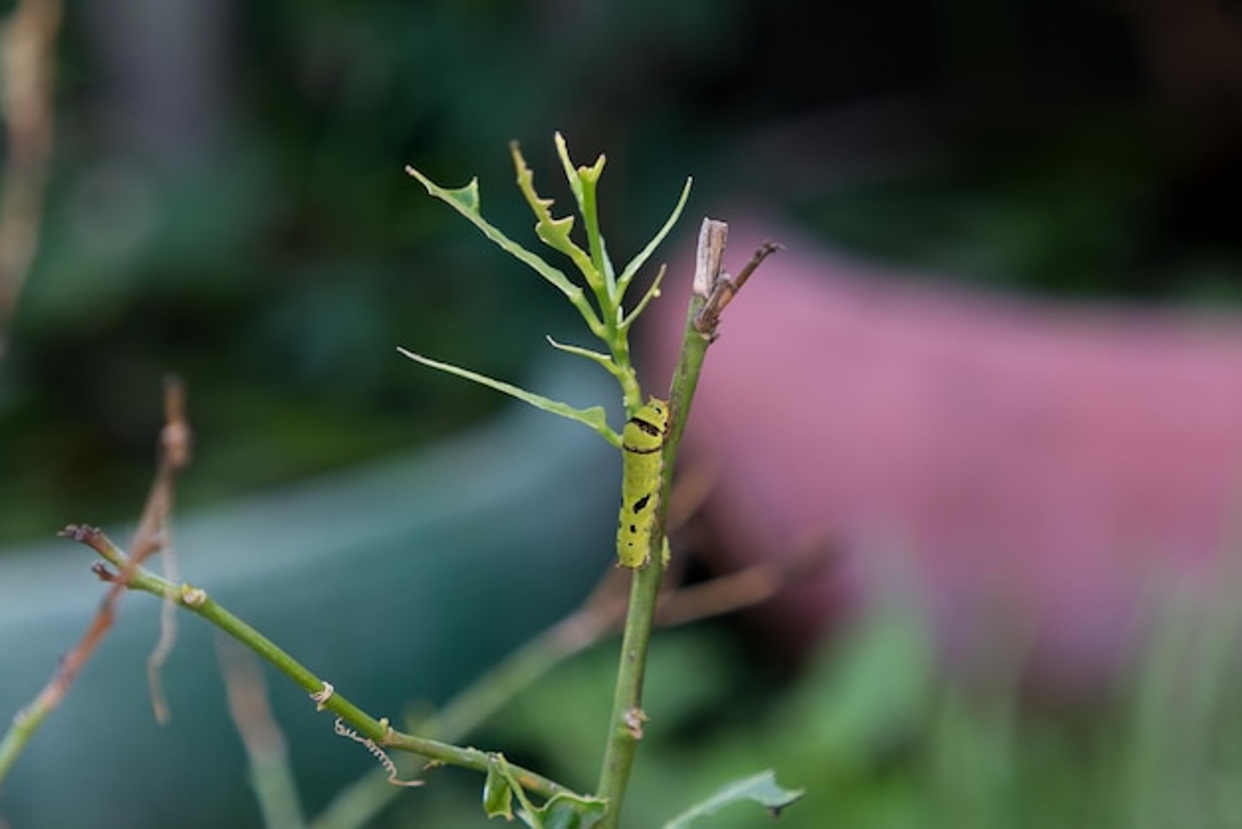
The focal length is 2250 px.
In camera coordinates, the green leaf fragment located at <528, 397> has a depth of 17.3 inches.
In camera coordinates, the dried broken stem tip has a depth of 16.8 inches.
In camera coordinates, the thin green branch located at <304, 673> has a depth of 16.9 inches.
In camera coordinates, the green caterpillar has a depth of 17.7 inches.
